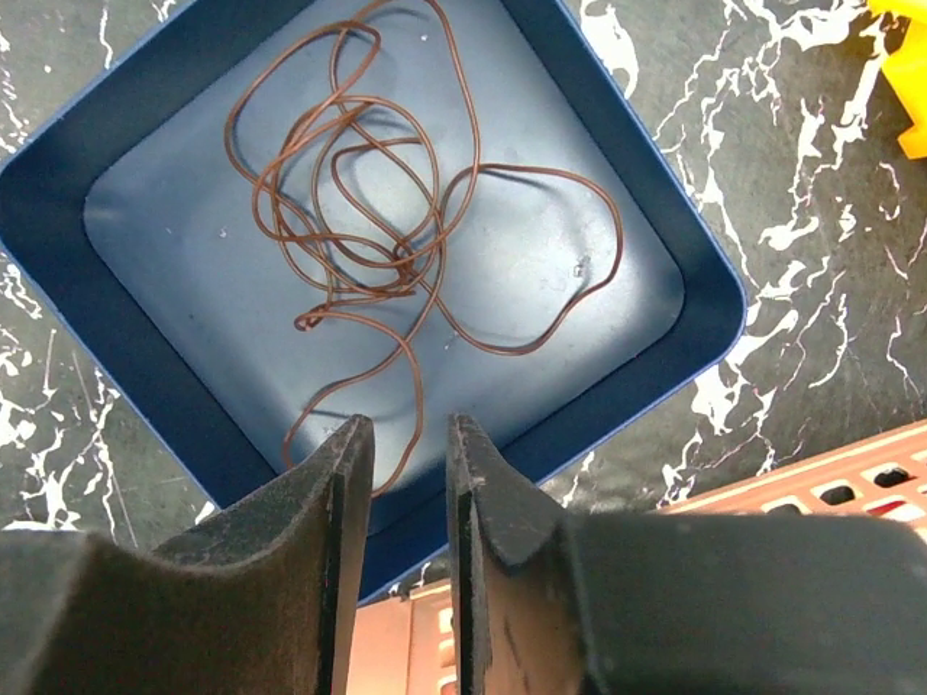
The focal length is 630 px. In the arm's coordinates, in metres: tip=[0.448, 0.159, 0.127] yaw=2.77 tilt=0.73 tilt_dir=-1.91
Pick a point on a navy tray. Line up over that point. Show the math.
Navy tray: at (41, 232)
Going straight down, the gripper lands at: (423, 358)
Offset right in the picture ≈ -0.130 m
Offset up in the picture ≈ 0.050 m
Picture right, in the arm's axes = (cos(yaw), sin(yaw)) = (cos(2.77), sin(2.77)) = (-0.932, 0.363)
Picture up, in the arm's axes = (-sin(yaw), cos(yaw)) = (-0.363, -0.932)
Move = offset right × picture right + offset up × picture up = -0.130 × (-0.932, 0.363) + 0.050 × (-0.363, -0.932) = (0.103, -0.094) m
Goal = tip + move = (0.448, 0.159) + (0.103, -0.094) = (0.551, 0.065) m
Length of the move = √(0.103² + (-0.094)²) = 0.139 m
Already lined up (within 0.02 m)? 0.139 ≥ 0.02, so no
